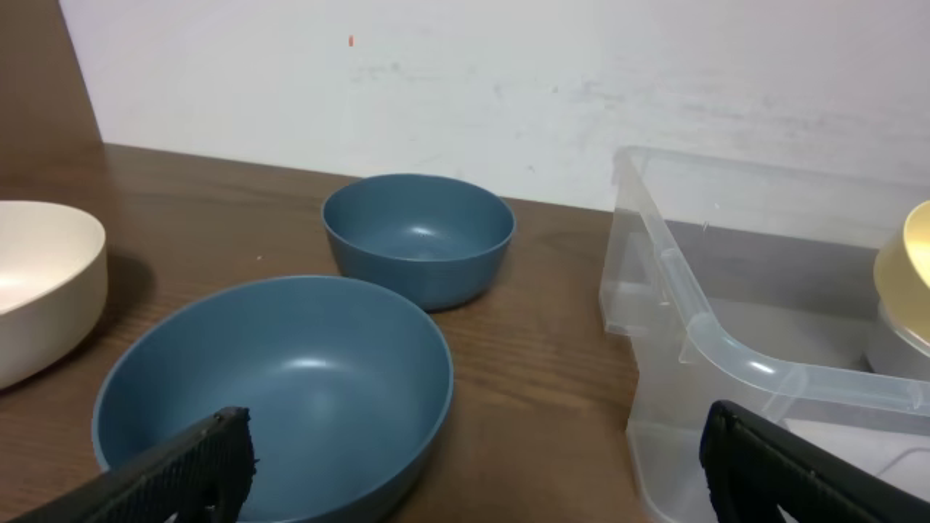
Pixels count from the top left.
<question>Suppose a robot must pull the container at (741, 297), not push it, so it ends up further off-centre in the image. Which side of the container at (741, 297) should the gripper hold, left or right? Answer in JSON.</question>
<answer>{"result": "right"}</answer>
<question>Of left or right, which half of the picture lacks the part of the container at (741, 297)? Answer in JSON.</question>
<answer>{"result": "left"}</answer>
